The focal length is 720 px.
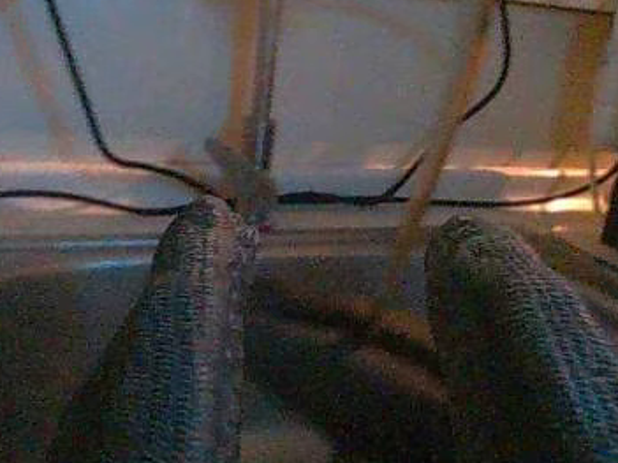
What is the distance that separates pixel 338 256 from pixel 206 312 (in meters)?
0.48

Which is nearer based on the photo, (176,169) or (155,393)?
(155,393)

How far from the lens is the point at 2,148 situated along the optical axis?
20.76 inches

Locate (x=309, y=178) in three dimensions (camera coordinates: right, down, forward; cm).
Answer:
(-0.1, -4.7, 63.1)

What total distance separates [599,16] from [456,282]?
0.69 meters

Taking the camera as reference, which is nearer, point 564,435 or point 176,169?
point 564,435

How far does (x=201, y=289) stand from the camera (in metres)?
0.08

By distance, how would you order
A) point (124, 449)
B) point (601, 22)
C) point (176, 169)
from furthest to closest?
point (601, 22)
point (176, 169)
point (124, 449)

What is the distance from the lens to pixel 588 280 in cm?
56.5

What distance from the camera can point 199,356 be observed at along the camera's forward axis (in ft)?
0.22

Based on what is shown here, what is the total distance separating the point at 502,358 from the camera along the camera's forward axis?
0.247ft

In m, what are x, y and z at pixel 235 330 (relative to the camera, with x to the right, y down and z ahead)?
(-0.008, 0.011, 0.077)

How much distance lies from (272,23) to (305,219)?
16.8cm

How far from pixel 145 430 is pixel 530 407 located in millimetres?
36

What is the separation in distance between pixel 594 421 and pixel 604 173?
62.8 cm

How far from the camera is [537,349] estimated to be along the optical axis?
0.234ft

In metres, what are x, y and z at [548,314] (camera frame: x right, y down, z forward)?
(0.025, 0.009, 0.075)

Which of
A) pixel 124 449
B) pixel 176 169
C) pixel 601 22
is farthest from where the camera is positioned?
pixel 601 22

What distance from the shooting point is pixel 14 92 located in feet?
1.69

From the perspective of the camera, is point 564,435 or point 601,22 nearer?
point 564,435

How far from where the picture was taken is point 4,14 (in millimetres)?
489

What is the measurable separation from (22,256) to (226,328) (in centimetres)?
43.7

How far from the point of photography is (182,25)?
0.54 metres
